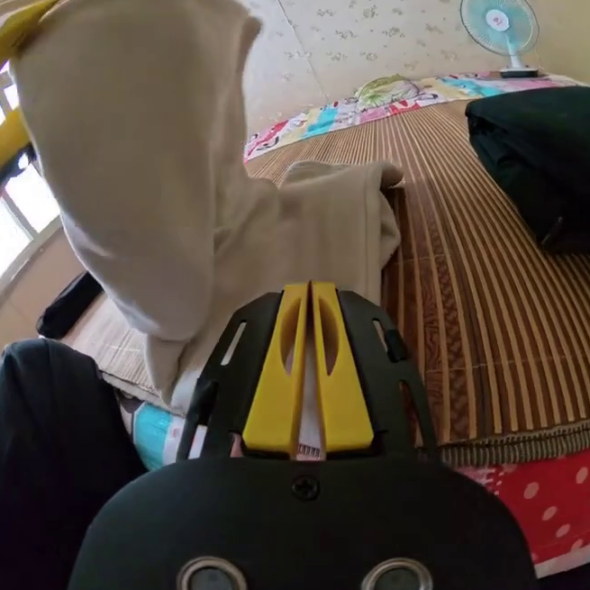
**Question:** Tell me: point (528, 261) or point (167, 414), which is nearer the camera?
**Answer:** Point (528, 261).

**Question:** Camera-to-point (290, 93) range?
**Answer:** Approximately 1.333m.

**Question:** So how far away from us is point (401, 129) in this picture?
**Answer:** Approximately 0.508m.

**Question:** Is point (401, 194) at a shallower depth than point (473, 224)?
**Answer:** Nope.

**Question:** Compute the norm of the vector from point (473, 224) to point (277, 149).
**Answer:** Approximately 0.846m.

